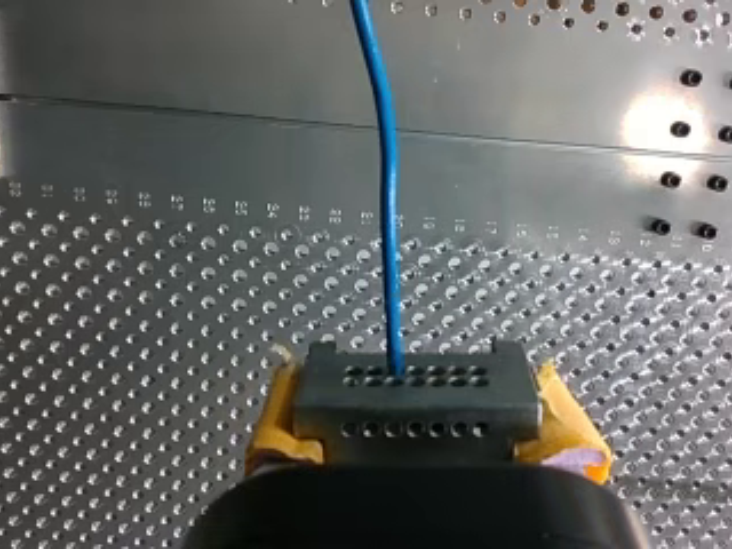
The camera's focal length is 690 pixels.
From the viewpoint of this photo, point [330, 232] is 44 centimetres away.
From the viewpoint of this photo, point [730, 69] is 40 centimetres away.
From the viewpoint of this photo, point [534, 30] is 40 centimetres away.
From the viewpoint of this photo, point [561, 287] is 45 centimetres away.
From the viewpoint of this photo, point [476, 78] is 41 centimetres away.
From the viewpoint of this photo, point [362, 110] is 42 centimetres away.
